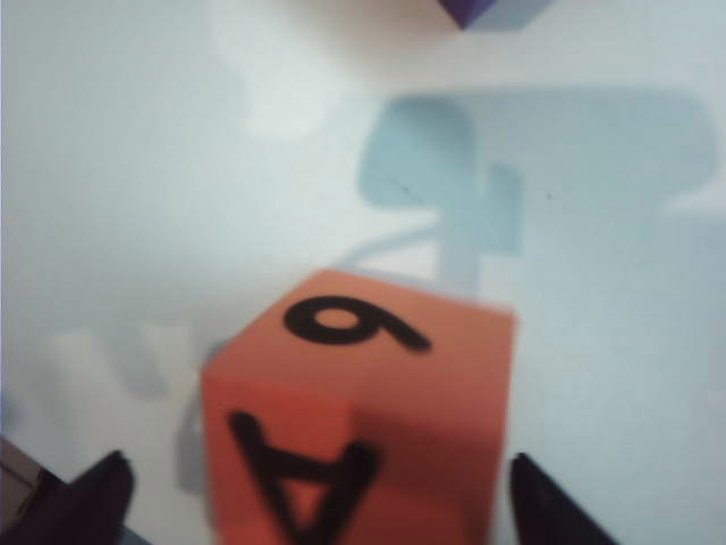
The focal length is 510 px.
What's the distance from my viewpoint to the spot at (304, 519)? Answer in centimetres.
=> 9.1 centimetres, roughly.
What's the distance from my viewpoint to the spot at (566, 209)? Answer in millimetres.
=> About 130 millimetres.
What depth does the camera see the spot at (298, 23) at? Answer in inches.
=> Its depth is about 4.9 inches.
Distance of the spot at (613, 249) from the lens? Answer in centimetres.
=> Close to 13.2 centimetres.
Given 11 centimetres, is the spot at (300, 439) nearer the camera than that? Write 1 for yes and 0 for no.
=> 1
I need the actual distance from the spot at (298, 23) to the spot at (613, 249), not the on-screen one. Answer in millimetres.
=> About 96 millimetres apart.
